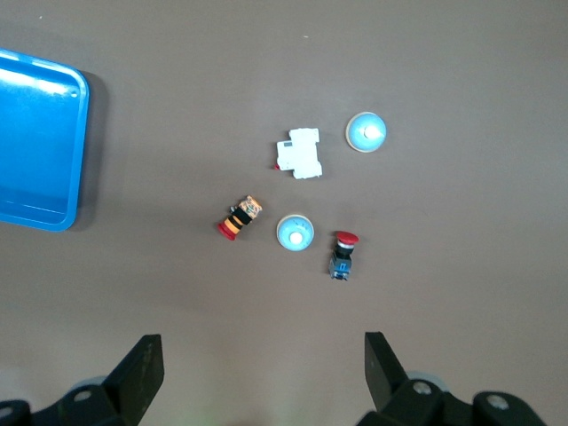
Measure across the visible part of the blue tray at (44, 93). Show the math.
Physical size ≈ 26.2 cm
Opposite edges: (44, 60), (44, 229)
Size in the image = 229 - 60 = 169 px
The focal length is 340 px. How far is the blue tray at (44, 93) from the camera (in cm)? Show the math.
Distance = focal length × physical size / size in the image = 340 × 26.2 / 169 = 52.7 cm
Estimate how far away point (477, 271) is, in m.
0.629
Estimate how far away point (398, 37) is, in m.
0.540
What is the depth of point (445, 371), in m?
0.673
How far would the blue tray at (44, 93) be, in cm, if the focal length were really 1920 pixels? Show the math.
Distance = focal length × physical size / size in the image = 1920 × 26.2 / 169 = 297.7 cm
